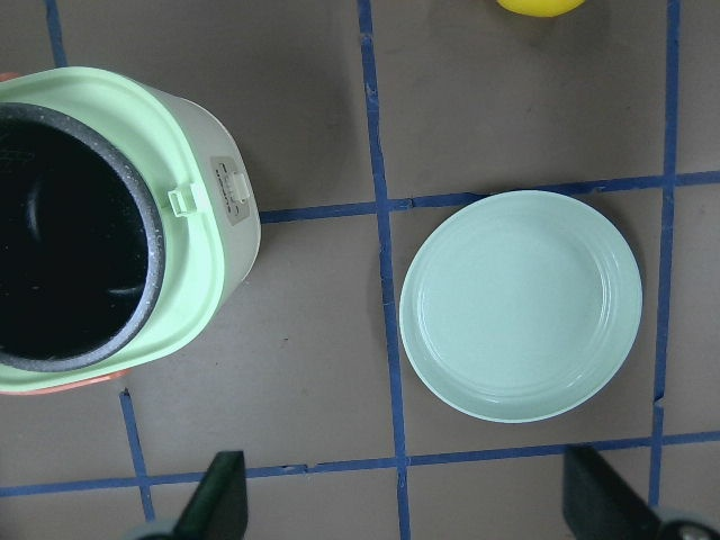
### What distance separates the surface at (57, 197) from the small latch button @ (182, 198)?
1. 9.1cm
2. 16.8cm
2

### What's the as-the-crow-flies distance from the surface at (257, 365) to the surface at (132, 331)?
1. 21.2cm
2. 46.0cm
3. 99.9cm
1

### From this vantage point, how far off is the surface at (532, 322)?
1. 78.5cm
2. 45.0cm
2

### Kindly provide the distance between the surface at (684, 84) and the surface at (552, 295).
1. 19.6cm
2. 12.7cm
1

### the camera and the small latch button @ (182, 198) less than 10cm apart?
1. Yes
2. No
2

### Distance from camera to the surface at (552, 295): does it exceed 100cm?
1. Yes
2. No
2

